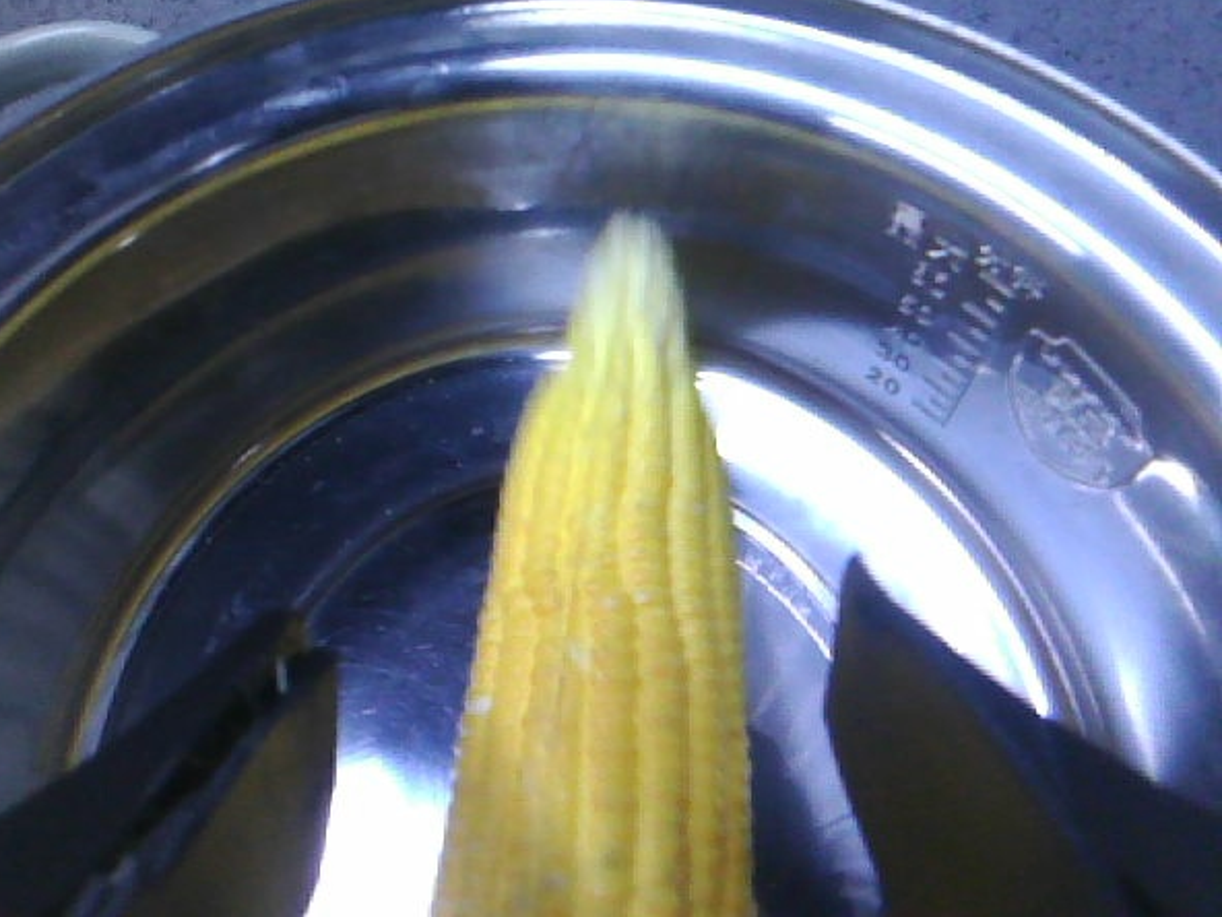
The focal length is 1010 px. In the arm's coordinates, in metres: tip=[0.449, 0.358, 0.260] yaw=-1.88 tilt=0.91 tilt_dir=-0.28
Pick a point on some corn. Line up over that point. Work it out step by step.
Corn: pixel (599, 802)
Spot straight below the gripper: (587, 716)
Offset right in the picture ~ 0.001 m
Offset up in the picture ~ -0.010 m
Picture right, in the arm's axes = (cos(yaw), sin(yaw)) = (cos(-1.88), sin(-1.88)) = (-0.304, -0.953)
Picture up, in the arm's axes = (-sin(yaw), cos(yaw)) = (0.953, -0.304)
Move = offset right * picture right + offset up * picture up = 0.001 * (-0.304, -0.953) + (-0.010) * (0.953, -0.304) = (-0.010, 0.002) m
Goal = tip + move = (0.449, 0.358) + (-0.010, 0.002) = (0.439, 0.360) m
Distance to move = sqrt((-0.010)**2 + 0.002**2) = 0.010 m
Lined up before moving (within 0.02 m)? 0.010 < 0.02, so yes
